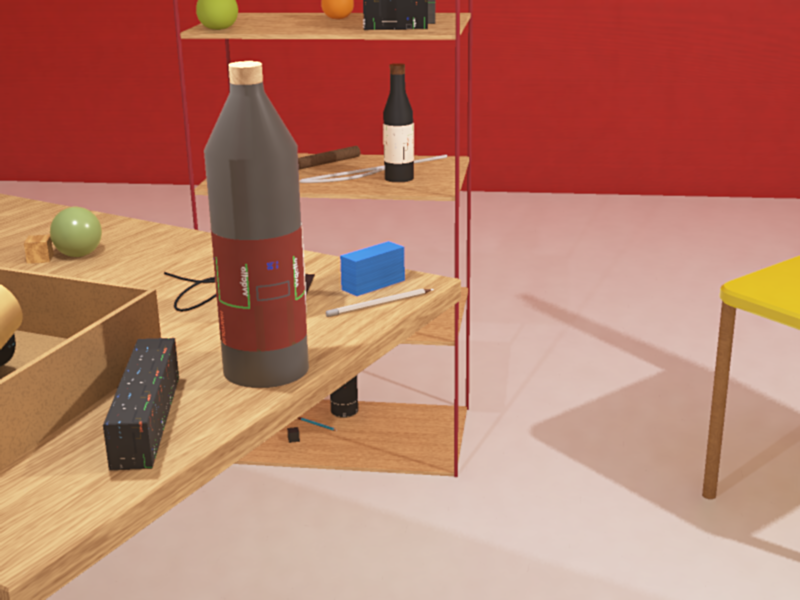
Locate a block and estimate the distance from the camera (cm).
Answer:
(372, 268), 130.4 cm

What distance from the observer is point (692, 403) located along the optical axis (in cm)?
261.0

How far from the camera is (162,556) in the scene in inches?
81.31

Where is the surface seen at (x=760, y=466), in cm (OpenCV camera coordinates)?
(77.7, 35.9, 233.5)

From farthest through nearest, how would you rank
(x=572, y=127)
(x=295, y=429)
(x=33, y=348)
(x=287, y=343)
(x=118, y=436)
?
(x=572, y=127) → (x=295, y=429) → (x=33, y=348) → (x=287, y=343) → (x=118, y=436)

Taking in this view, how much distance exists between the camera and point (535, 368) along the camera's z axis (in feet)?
9.198

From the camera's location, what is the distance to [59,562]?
32.32 inches

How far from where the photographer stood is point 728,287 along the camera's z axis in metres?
2.059

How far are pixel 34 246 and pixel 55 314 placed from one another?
27.2 centimetres

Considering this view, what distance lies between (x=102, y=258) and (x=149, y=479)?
1.939ft

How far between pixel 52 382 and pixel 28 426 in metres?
0.046

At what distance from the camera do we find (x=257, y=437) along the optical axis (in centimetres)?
102.2

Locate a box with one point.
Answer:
(141,405)

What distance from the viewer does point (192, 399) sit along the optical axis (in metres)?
1.055

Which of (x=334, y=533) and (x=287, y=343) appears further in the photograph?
(x=334, y=533)

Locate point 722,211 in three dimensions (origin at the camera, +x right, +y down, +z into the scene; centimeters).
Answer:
(119.7, -32.8, 402.2)

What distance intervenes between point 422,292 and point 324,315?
0.415ft

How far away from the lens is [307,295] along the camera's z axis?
130.5 centimetres

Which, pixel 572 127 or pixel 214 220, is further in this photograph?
pixel 572 127
